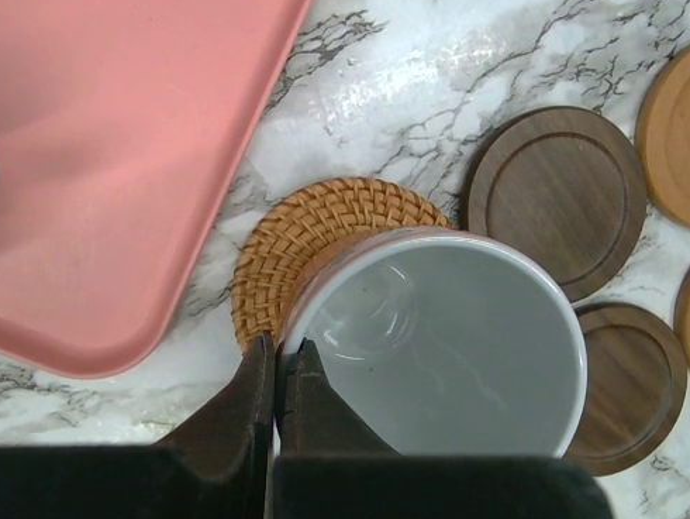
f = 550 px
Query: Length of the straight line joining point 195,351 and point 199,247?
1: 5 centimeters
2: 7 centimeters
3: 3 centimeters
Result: 1
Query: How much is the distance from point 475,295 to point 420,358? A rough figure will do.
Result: 4 centimeters.
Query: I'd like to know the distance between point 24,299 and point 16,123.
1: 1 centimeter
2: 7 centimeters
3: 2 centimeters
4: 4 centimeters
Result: 2
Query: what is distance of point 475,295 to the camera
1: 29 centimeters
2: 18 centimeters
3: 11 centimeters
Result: 2
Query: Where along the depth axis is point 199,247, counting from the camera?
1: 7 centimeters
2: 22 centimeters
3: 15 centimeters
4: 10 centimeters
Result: 2
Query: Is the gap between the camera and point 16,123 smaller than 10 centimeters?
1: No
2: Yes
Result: 1
